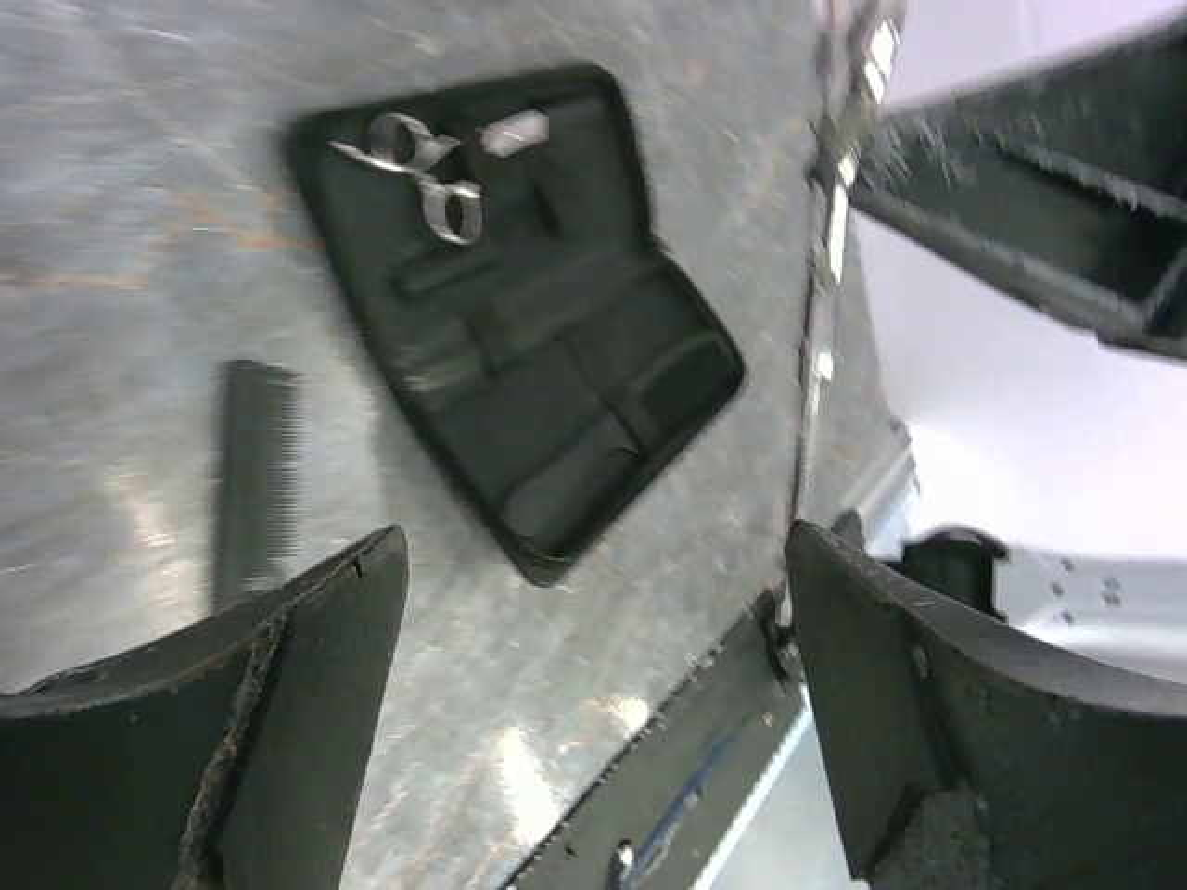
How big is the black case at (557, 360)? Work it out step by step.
Actual size ≈ 20.7 cm
Edges: (436, 91), (624, 508)
Apparent size = √((624 − 436)² + (508 − 91)²) = 457 px
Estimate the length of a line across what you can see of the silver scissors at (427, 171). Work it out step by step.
Actual size ≈ 5.9 cm
Edges: (371, 122), (481, 217)
Apparent size = √((481 − 371)² + (217 − 122)²) = 145 px
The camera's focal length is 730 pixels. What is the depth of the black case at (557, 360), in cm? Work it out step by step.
Depth = focal length × actual size ÷ apparent size = 730 × 20.7 ÷ 457 = 33.1 cm
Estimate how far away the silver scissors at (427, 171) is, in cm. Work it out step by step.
Depth = focal length × actual size ÷ apparent size = 730 × 5.9 ÷ 145 = 29.7 cm
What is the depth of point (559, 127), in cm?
37.3
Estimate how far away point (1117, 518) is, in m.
0.72
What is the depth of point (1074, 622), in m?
0.45
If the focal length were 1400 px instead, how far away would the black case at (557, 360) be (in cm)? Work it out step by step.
Depth = focal length × actual size ÷ apparent size = 1400 × 20.7 ÷ 457 = 63.4 cm
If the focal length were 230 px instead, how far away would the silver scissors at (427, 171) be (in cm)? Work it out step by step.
Depth = focal length × actual size ÷ apparent size = 230 × 5.9 ÷ 145 = 9.4 cm
